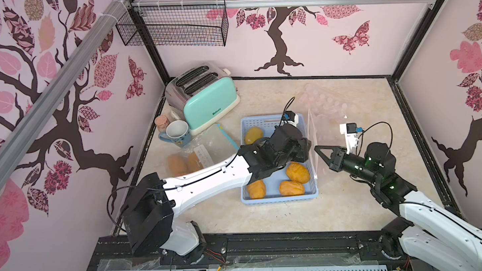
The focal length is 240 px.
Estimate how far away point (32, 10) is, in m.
0.569
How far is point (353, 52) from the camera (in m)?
1.188
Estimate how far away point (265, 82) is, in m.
1.230
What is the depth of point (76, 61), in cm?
66.2
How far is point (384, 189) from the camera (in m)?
0.622
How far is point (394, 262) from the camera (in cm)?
72.2
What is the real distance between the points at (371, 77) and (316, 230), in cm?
80.5
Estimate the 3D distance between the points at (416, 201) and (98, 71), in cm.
98.4
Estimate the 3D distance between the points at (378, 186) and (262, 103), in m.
0.643
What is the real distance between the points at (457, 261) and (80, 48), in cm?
108.0
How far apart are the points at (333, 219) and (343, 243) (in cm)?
7.3
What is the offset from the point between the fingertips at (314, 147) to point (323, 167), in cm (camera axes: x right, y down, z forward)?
2.4, 5.7, -2.4
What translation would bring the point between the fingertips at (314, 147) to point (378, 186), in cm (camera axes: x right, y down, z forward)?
13.7, 7.1, -15.0
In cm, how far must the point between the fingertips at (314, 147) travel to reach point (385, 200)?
24.3
